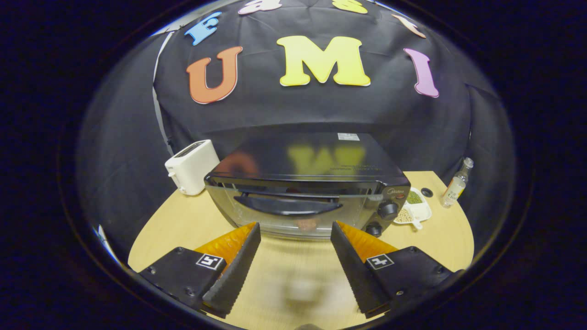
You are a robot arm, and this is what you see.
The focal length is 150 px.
(1) I need to know which of the surface at <411, 228> and the toaster oven at <306, 188> is farther from the camera.
(a) the toaster oven at <306, 188>
(b) the surface at <411, 228>
Solution: b
(2) Work out how far the surface at <335, 202> is from the camera's viewpoint.
(a) 0.354 m
(b) 0.189 m
Solution: b
(3) Is it the case that the surface at <335, 82> is closer to the camera than the surface at <325, 146>?
(a) Yes
(b) No
Solution: b
(4) Is the surface at <360, 147> more remote from the camera than the surface at <210, 85>?
(a) No
(b) Yes
Solution: a
(5) So how far away from us is the surface at <197, 129> in this picture?
(a) 1.275 m
(b) 0.592 m
Solution: b
(6) Any idea how far the surface at <360, 147> is from the toaster oven at <306, 188>?
(a) 0.716 m
(b) 0.163 m
(c) 0.267 m
(d) 0.437 m
Solution: b
